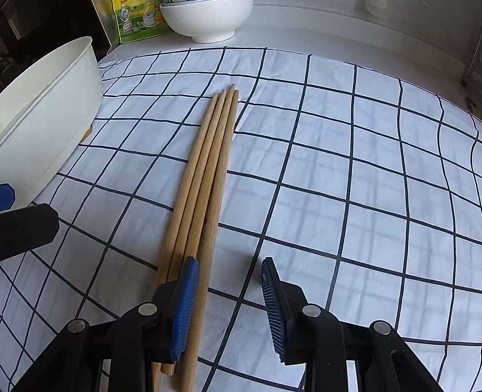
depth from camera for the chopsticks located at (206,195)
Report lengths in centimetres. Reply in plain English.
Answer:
The chopsticks located at (206,195) lies at roughly 14.9 centimetres from the camera.
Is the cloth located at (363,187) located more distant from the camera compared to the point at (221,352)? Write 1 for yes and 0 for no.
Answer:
1
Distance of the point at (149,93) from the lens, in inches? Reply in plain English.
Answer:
Measured from the camera, the point at (149,93) is 9.1 inches away.
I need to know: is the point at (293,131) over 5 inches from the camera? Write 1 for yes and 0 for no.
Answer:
1
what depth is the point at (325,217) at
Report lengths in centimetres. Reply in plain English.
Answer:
From where the picture was taken, the point at (325,217) is about 14.0 centimetres away.
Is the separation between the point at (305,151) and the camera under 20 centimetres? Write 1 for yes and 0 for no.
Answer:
1
